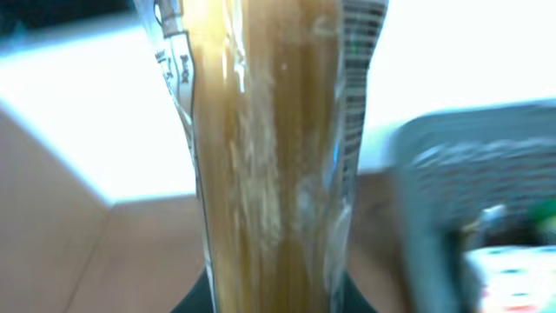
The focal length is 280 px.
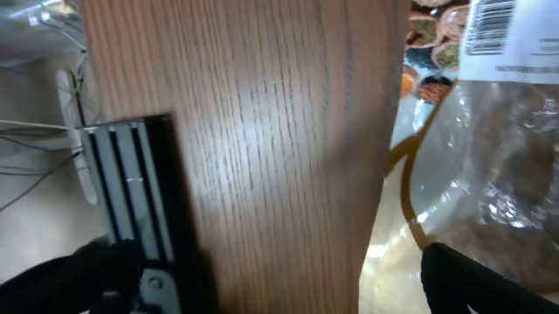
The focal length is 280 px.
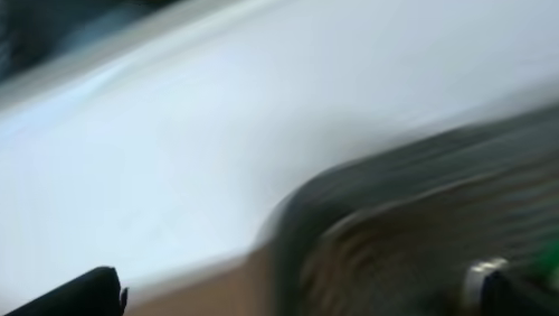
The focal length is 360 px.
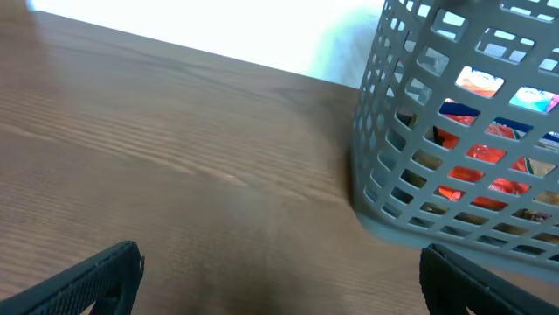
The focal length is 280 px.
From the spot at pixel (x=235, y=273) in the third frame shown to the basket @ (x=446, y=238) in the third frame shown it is 14.5 in.
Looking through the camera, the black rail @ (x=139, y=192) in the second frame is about 7.8 in away.
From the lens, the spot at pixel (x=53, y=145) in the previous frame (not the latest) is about 17.4 in away.
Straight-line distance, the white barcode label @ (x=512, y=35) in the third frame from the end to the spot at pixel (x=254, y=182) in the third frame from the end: 6.0 in.
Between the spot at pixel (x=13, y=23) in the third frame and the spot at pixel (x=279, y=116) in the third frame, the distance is 12.6 in.
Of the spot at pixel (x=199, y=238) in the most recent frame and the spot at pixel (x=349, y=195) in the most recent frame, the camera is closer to the spot at pixel (x=199, y=238) in the most recent frame.
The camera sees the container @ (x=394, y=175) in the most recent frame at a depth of 9.8 in.
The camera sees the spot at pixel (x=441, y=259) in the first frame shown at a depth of 17.3 in.
